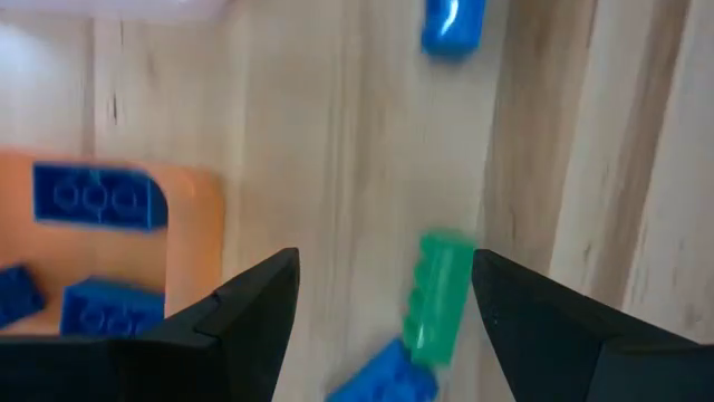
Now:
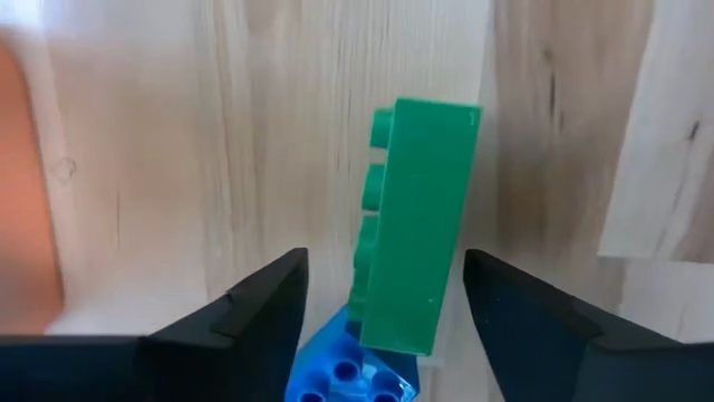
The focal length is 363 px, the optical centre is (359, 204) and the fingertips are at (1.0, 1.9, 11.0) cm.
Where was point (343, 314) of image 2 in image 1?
[399, 341]
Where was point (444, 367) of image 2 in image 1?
[453, 380]
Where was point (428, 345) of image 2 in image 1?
[452, 358]
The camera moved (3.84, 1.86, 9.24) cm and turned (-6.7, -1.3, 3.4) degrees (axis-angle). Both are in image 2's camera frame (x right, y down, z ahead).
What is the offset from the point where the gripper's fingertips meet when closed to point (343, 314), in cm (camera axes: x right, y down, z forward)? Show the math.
Match in image 1: (399, 341)
Lens distortion: small
Corrected for the turn = (399, 341) rotated by (6.7, 1.3, -3.4) degrees = (412, 292)
Shift in x = 412 - 343 = 69 px
Pixels from centre = 412 - 359 = 53 px
Depth = (focal length * move right - pixels from centre * move ahead) / shift = (363 * 3.84 - 53 * 9.24) / 69 = (1393.92 - 489.72) / 69 = 904.2 / 69 = 13.1 cm
Right of the camera = (x - centre x) * depth / focal length = (343 - 359) * 13.1 / 363 = -0.6 cm
Down from the camera = (y - centre y) * depth / focal length = (314 - 204) * 13.1 / 363 = 4.0 cm
From the fingertips = (right, down, depth) - fingertips = (-0.6, 4.0, 13.1) - (1.0, 1.9, 11.0) = (-1.6, 2.1, 2.1) cm
Between the fingers? no
